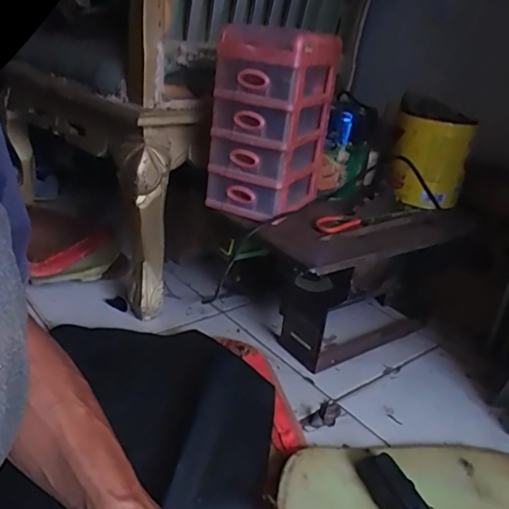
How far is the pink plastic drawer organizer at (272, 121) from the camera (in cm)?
78.2
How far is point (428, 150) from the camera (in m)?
0.829
